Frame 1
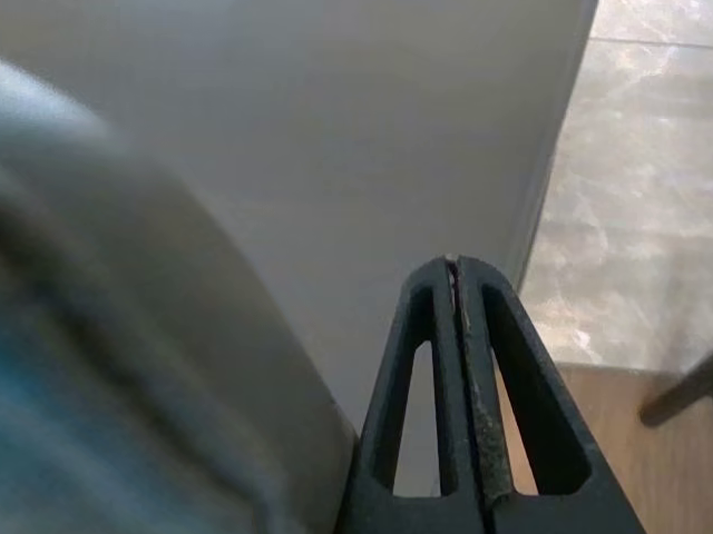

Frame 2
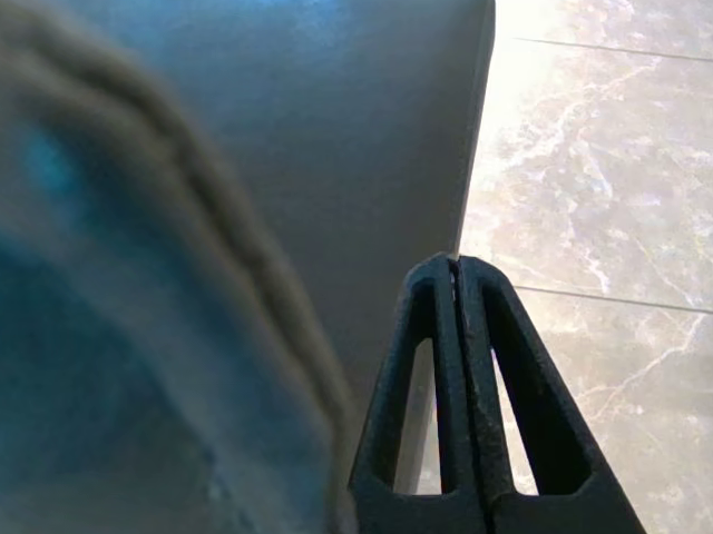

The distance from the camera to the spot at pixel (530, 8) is 57 inches.
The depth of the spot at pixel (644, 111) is 49 inches.
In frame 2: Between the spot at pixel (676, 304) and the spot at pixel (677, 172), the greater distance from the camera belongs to the spot at pixel (677, 172).
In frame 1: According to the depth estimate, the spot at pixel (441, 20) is 13 inches from the camera.
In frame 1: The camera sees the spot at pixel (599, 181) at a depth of 41 inches.
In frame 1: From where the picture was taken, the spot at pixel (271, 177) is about 12 inches away.
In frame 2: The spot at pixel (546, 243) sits 42 inches from the camera.
